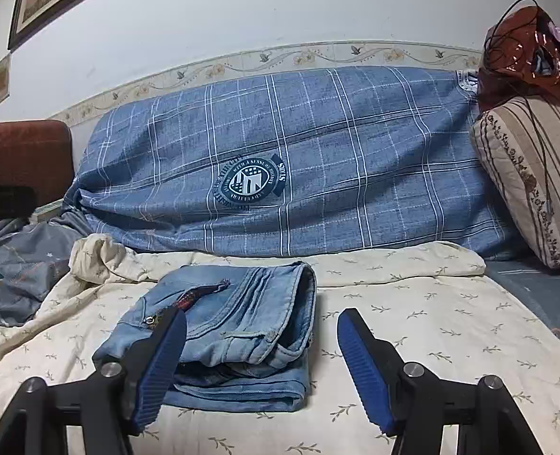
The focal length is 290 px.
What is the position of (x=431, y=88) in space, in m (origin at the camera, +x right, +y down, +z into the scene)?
(0.364, -0.328, 0.570)

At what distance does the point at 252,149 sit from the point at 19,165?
0.89 meters

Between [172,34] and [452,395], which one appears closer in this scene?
[452,395]

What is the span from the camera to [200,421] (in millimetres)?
215

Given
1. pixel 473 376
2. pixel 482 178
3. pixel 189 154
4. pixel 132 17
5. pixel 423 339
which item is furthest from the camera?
pixel 132 17

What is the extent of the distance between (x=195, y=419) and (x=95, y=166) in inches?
26.84

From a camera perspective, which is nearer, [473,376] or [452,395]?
[452,395]

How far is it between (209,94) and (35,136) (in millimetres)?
770

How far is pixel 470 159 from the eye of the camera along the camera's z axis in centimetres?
54.0

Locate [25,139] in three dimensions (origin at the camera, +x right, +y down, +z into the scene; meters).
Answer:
(-0.941, -0.339, 0.745)

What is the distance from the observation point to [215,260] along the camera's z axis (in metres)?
0.59

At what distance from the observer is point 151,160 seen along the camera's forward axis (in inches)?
26.62

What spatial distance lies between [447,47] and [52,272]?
50.97 inches

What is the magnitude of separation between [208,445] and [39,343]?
0.33 m

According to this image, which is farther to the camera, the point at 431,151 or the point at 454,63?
the point at 454,63

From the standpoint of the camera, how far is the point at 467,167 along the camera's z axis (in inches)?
21.18

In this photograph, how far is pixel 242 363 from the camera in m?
0.23

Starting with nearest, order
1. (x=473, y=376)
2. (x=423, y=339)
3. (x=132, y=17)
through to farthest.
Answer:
(x=473, y=376) < (x=423, y=339) < (x=132, y=17)

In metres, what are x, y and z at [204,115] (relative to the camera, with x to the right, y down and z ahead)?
(-0.178, -0.271, 0.655)

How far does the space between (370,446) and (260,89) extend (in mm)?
703

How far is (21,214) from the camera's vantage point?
109 mm

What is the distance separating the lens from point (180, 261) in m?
0.59

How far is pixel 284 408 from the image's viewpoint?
8.74 inches
